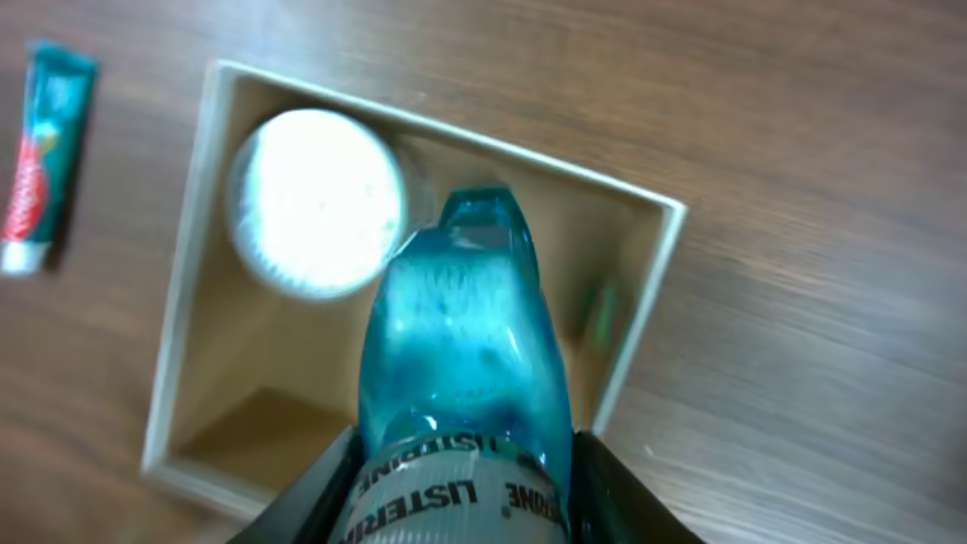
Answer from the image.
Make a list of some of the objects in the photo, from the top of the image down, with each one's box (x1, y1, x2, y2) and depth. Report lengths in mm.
1. toothpaste tube: [0, 42, 97, 275]; 294 mm
2. white box: [142, 62, 686, 520]; 296 mm
3. white round container: [227, 109, 414, 301]; 214 mm

